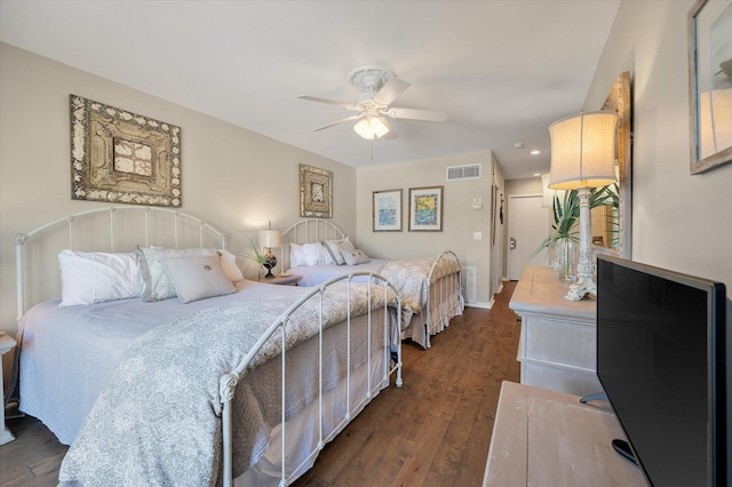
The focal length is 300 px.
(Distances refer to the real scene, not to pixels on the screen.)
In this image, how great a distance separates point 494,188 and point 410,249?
1.75 meters

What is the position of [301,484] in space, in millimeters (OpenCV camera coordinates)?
(-310, 1155, 1418)

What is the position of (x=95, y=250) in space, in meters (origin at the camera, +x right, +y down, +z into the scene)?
(-2.18, 0.06, 2.39)

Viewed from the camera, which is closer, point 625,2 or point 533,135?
point 625,2

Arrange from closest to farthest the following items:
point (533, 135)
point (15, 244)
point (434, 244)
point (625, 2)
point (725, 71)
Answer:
point (725, 71) → point (625, 2) → point (15, 244) → point (533, 135) → point (434, 244)

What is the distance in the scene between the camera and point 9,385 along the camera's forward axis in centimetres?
190

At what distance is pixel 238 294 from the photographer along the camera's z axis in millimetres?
2301

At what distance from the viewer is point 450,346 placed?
3104 mm

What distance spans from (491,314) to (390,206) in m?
2.46

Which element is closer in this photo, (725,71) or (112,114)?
(725,71)

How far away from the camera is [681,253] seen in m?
0.86

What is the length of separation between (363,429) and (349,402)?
212 millimetres

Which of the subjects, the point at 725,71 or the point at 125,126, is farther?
the point at 125,126

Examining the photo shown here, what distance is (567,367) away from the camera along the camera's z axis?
1.22 metres

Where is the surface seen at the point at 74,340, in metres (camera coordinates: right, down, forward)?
(-1.50, 0.50, 1.52)

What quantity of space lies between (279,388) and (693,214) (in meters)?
1.51

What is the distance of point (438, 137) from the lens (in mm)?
3932

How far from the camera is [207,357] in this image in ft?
3.36

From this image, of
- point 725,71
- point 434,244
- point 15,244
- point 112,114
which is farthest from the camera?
point 434,244

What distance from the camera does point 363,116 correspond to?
97.9 inches

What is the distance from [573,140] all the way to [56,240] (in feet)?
11.0

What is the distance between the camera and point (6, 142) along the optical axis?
197cm

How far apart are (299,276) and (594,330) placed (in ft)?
9.98
